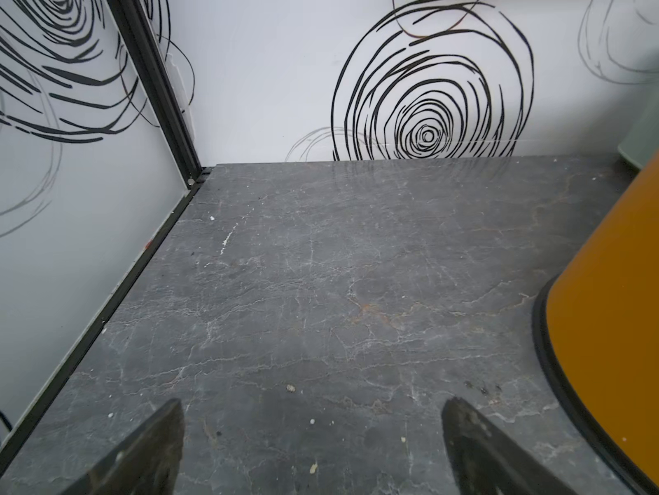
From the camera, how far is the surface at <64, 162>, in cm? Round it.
29cm, roughly.
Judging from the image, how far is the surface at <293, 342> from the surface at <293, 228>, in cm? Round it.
It comes to 15cm.
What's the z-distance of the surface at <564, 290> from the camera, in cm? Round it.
23cm, roughly.
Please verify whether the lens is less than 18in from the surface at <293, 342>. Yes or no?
yes
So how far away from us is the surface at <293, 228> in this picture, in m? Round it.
It's 0.36m away.
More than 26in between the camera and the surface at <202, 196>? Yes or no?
no
